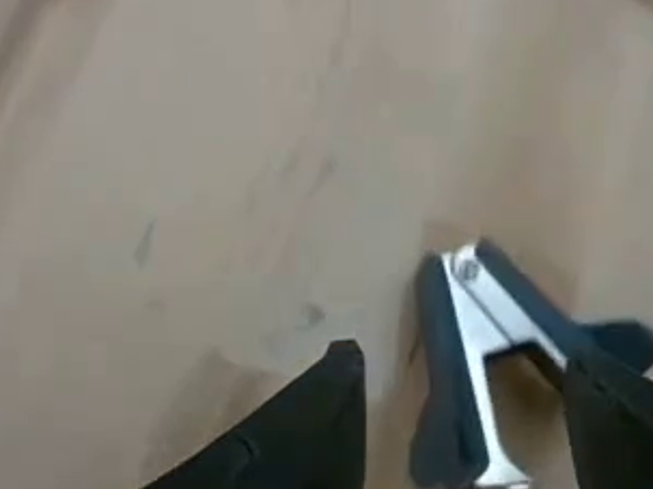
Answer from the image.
What distance is the spot at 50,313 from the camera at?
[A] 16 centimetres [B] 10 centimetres [C] 6 centimetres
A

how far away is the spot at 242,354 from the camera in this shot
[A] 37 centimetres [B] 17 centimetres
B

How far does the spot at 544,22 lie from the point of view of this shot?
[A] 15 centimetres [B] 23 centimetres [C] 9 centimetres [D] 35 centimetres
B

Is the camera closer to the spot at 37,212 than to the spot at 414,188?
[A] Yes [B] No
A

Is the spot at 630,434 in excess of 4 centimetres from the lens?
[A] Yes [B] No
A

What's the depth to the spot at 494,87?
[A] 8 centimetres [B] 21 centimetres [C] 5 centimetres [D] 13 centimetres
B

